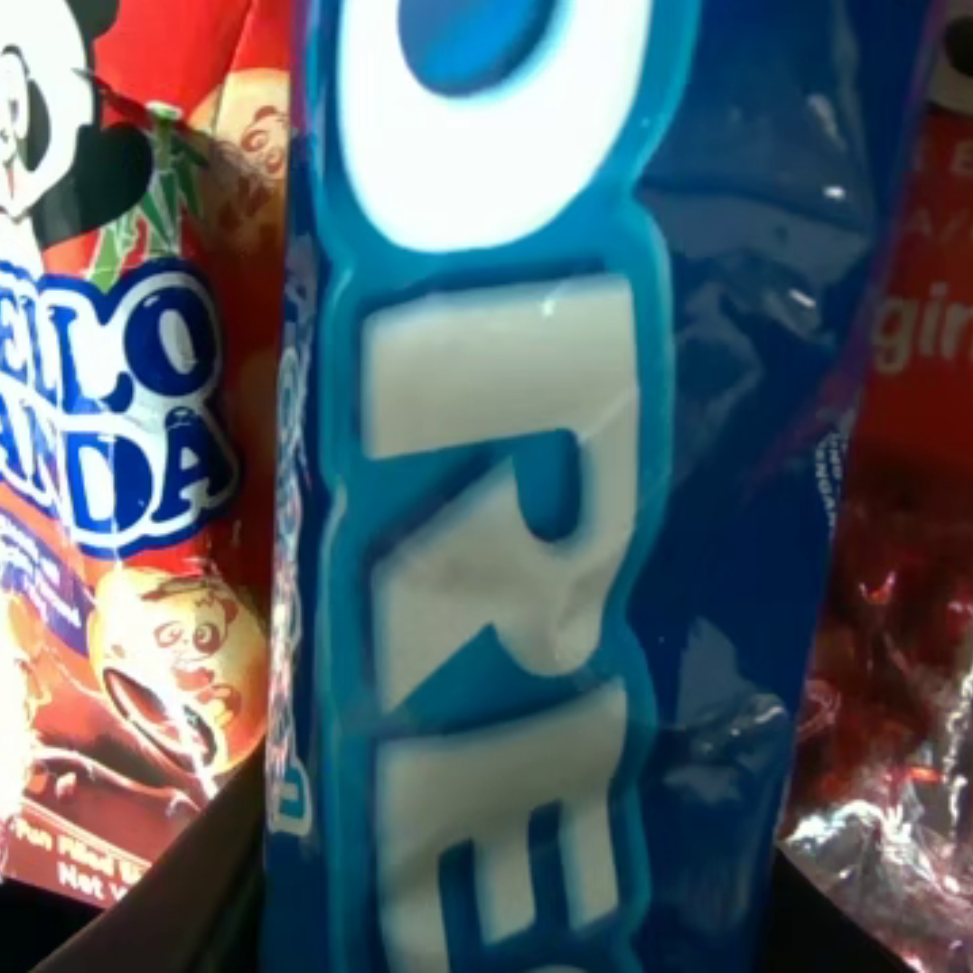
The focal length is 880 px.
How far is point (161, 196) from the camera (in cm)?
7.6
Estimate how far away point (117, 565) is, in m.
0.09
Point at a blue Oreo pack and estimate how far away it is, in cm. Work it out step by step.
Pixel: (597, 172)
Opposite edges: (284, 471), (833, 493)
Size in the image = sqrt((833 - 284)^2 + (493 - 471)^2) = 549 px
True size ≈ 3.6 cm
Depth = focal length * true size / size in the image = 880 * 3.6 / 549 = 5.8 cm
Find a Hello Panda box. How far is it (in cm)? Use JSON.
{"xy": [74, 117], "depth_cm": 7.4}
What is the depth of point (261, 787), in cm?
8.1
